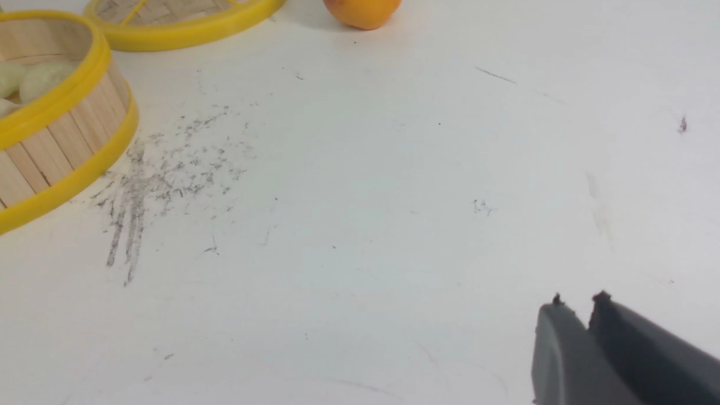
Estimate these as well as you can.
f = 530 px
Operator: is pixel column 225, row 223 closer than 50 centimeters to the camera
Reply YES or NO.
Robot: YES.
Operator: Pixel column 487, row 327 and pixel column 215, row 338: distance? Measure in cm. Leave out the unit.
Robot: 13.2
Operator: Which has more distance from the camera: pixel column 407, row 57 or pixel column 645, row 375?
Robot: pixel column 407, row 57
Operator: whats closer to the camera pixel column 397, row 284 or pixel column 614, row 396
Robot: pixel column 614, row 396
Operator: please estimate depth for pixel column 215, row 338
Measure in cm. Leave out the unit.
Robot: 26.2
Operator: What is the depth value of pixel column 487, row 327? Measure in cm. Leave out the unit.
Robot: 24.6
